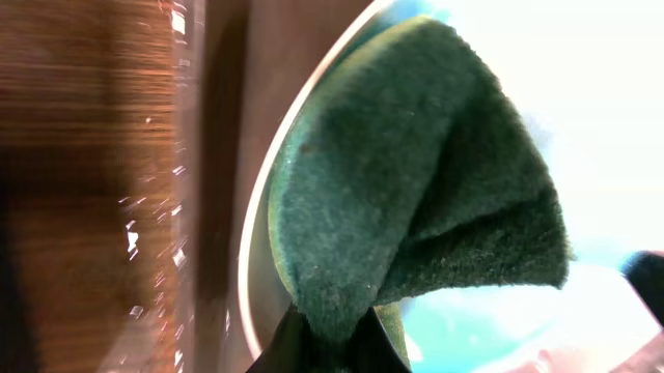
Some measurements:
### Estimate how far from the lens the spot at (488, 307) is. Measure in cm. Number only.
14.4

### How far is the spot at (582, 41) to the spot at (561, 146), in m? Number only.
0.036

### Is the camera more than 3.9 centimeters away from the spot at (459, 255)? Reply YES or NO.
YES.

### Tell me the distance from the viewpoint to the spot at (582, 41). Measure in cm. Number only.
11.0

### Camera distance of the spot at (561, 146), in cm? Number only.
12.4

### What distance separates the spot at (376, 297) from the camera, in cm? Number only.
7.9

